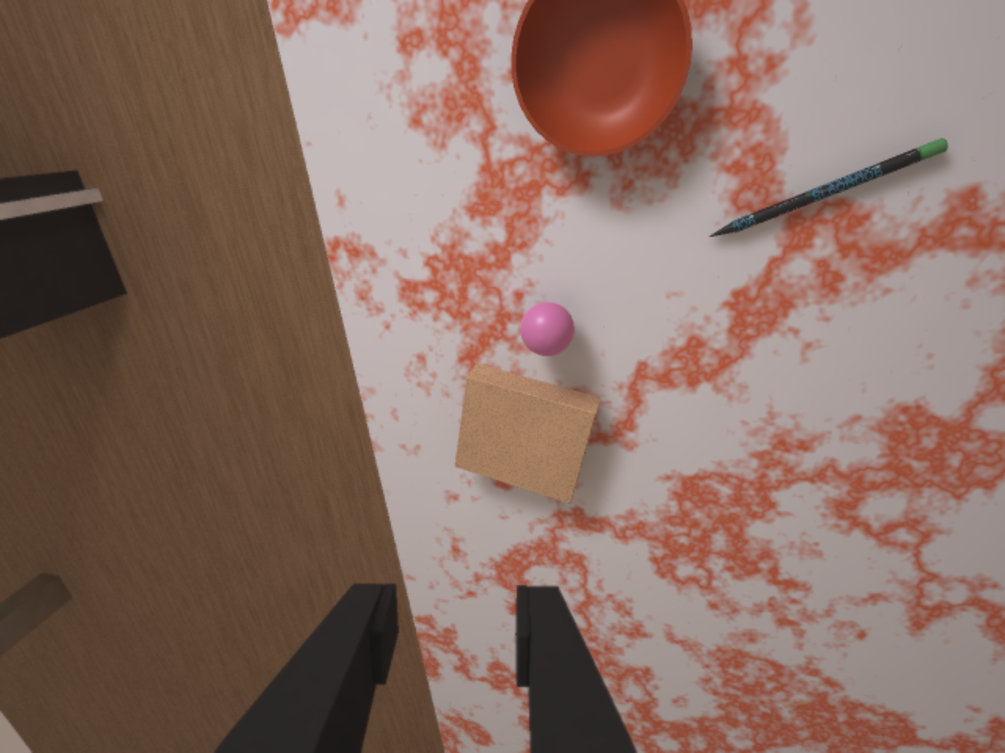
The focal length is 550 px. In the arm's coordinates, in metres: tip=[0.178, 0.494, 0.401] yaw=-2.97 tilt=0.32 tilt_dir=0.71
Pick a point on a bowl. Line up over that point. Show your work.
Bowl: pixel (600, 69)
Where the gripper would land: (616, 253)
Offset right in the image ≈ -0.021 m
Offset up in the image ≈ 0.113 m
Image right, in the arm's axes = (cos(yaw), sin(yaw)) = (cos(-2.97), sin(-2.97)) = (-0.985, -0.171)
Image up, in the arm's axes = (-sin(yaw), cos(yaw)) = (0.171, -0.985)
Move = offset right × image right + offset up × image up = -0.021 × (-0.985, -0.171) + 0.113 × (0.171, -0.985) = (0.040, -0.108) m
Target = tip + move = (0.178, 0.494) + (0.040, -0.108) = (0.218, 0.386) m
Length of the move = √(0.040² + (-0.108)²) = 0.115 m
Lined up already (within 0.02 m)? 0.115 ≥ 0.02, so no
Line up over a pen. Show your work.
Pen: pixel (836, 185)
Where the gripper would land: (616, 253)
Offset right in the image ≈ 0.124 m
Offset up in the image ≈ 0.053 m
Image right, in the arm's axes = (cos(yaw), sin(yaw)) = (cos(-2.97), sin(-2.97)) = (-0.985, -0.171)
Image up, in the arm's axes = (-sin(yaw), cos(yaw)) = (0.171, -0.985)
Move = offset right × image right + offset up × image up = 0.124 × (-0.985, -0.171) + 0.053 × (0.171, -0.985) = (-0.113, -0.073) m
Target = tip + move = (0.178, 0.494) + (-0.113, -0.073) = (0.065, 0.421) m
Length of the move = √((-0.113)² + (-0.073)²) = 0.135 m
Lined up already (within 0.02 m)? 0.135 ≥ 0.02, so no
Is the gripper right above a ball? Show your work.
Ball: pixel (547, 328)
Where the gripper would land: (616, 253)
Offset right in the image ≈ -0.040 m
Offset up in the image ≈ -0.047 m
Image right, in the arm's axes = (cos(yaw), sin(yaw)) = (cos(-2.97), sin(-2.97)) = (-0.985, -0.171)
Image up, in the arm's axes = (-sin(yaw), cos(yaw)) = (0.171, -0.985)
Move = offset right × image right + offset up × image up = -0.040 × (-0.985, -0.171) + (-0.047) × (0.171, -0.985) = (0.031, 0.053) m
Target = tip + move = (0.178, 0.494) + (0.031, 0.053) = (0.209, 0.547) m
Length of the move = √(0.031² + 0.053²) = 0.061 m
Lined up (within 0.02 m)? 0.061 ≥ 0.02, so no
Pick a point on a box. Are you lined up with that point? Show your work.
Box: pixel (525, 432)
Where the gripper would land: (616, 253)
Offset right in the image ≈ -0.055 m
Offset up in the image ≈ -0.143 m
Image right, in the arm's axes = (cos(yaw), sin(yaw)) = (cos(-2.97), sin(-2.97)) = (-0.985, -0.171)
Image up, in the arm's axes = (-sin(yaw), cos(yaw)) = (0.171, -0.985)
Move = offset right × image right + offset up × image up = -0.055 × (-0.985, -0.171) + (-0.143) × (0.171, -0.985) = (0.030, 0.150) m
Target = tip + move = (0.178, 0.494) + (0.030, 0.150) = (0.208, 0.644) m
Length of the move = √(0.030² + 0.150²) = 0.153 m
Lined up (within 0.02 m)? 0.153 ≥ 0.02, so no
